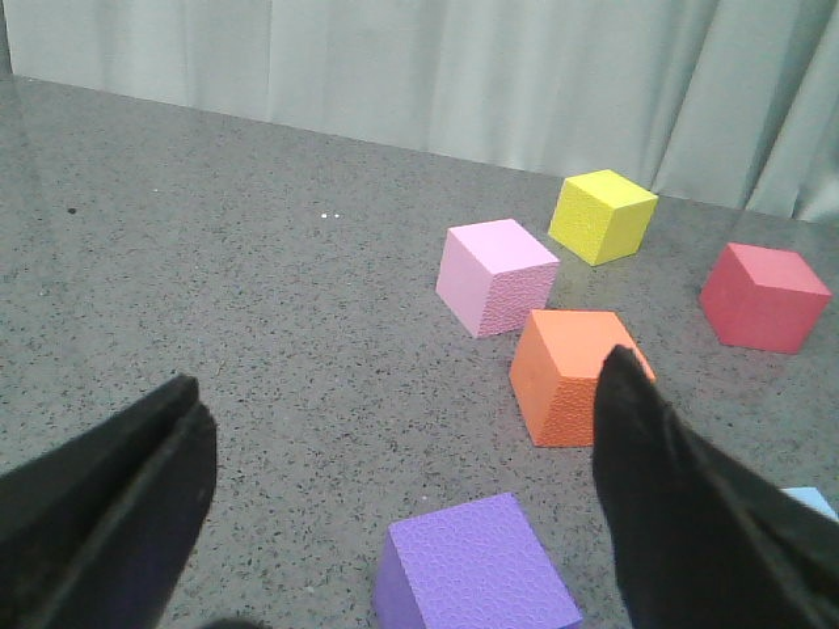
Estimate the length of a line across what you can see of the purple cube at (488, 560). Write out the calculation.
Physical size ≈ 7.1 cm
Endpoints: (380, 560), (551, 560)
Size in the image = 551 - 380 = 171 px
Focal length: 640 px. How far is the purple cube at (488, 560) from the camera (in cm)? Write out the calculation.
Distance = focal length × physical size / size in the image = 640 × 7.1 / 171 = 26.6 cm
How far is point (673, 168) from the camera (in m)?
0.70
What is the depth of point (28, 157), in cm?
57.7
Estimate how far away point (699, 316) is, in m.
0.54
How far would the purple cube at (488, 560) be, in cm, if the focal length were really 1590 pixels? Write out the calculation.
Distance = focal length × physical size / size in the image = 1590 × 7.1 / 171 = 66.0 cm
